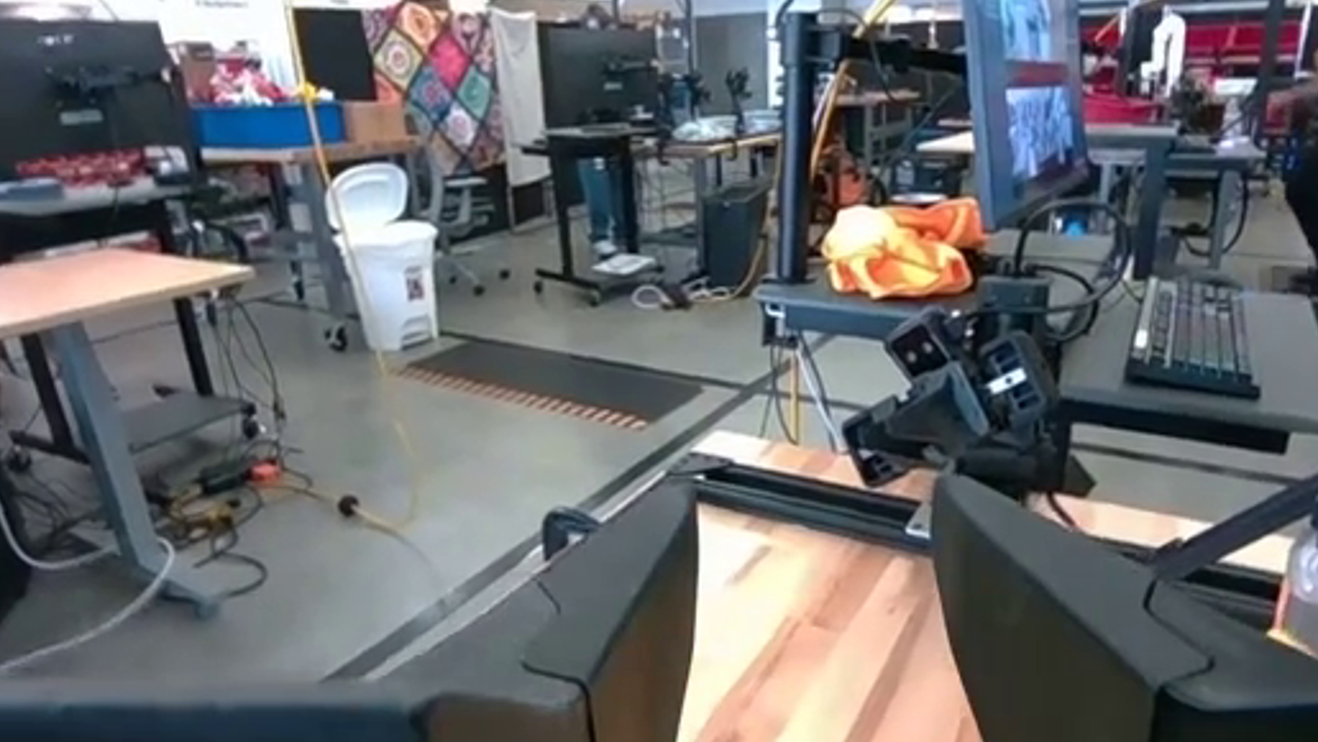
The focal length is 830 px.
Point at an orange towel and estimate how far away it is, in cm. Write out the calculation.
Location: (891, 246)
Opposite edges: (825, 256), (981, 245)
Apparent size = √((981 - 825)² + (256 - 245)²) = 156 px
Physical size ≈ 23.9 cm
Depth = focal length · physical size / apparent size = 830 · 23.9 / 156 = 127.2 cm
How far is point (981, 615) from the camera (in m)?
0.089
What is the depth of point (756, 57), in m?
5.667
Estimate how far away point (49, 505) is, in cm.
257.8
